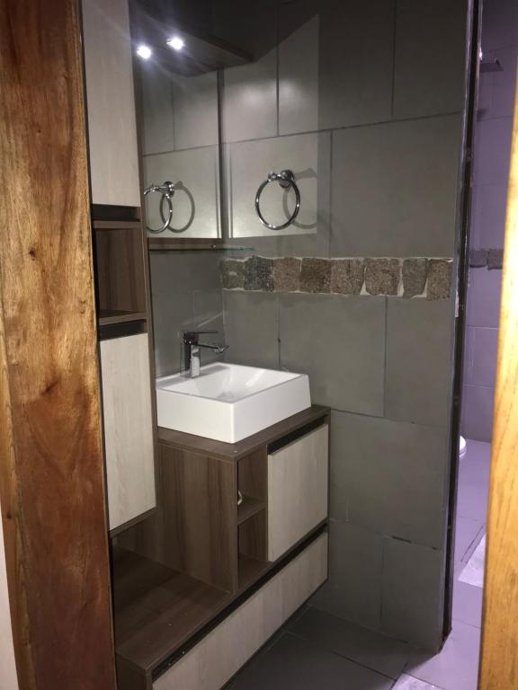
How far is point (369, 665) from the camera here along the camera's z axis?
2.10 m

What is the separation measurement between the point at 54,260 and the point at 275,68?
1574mm

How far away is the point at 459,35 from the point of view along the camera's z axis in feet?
5.87

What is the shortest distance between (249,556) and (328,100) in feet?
5.51

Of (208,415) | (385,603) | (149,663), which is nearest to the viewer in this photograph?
(149,663)

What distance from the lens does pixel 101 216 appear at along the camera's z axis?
153 cm

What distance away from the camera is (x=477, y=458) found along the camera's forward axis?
3.71 metres

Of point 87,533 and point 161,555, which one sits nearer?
point 87,533

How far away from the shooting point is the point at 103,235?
171cm

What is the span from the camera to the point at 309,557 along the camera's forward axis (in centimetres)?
221

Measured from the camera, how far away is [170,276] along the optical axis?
88.0 inches

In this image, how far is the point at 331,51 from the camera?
2.04 metres

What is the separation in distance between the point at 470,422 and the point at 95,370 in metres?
3.43

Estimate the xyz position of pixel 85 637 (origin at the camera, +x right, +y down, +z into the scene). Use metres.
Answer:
(-0.34, 0.57, 1.10)

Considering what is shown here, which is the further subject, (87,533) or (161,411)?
(161,411)

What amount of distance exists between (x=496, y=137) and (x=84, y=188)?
326cm

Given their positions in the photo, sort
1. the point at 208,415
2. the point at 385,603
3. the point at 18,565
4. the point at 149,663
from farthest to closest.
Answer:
the point at 385,603 > the point at 208,415 > the point at 149,663 > the point at 18,565

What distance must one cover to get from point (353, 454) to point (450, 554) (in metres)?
0.52

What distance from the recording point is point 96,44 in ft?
4.72

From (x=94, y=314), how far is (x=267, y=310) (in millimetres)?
1374

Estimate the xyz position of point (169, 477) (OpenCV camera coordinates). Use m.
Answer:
(-0.30, 0.44, 1.89)

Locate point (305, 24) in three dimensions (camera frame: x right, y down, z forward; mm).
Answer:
(170, -1179, 2076)

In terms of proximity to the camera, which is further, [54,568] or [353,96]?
[353,96]
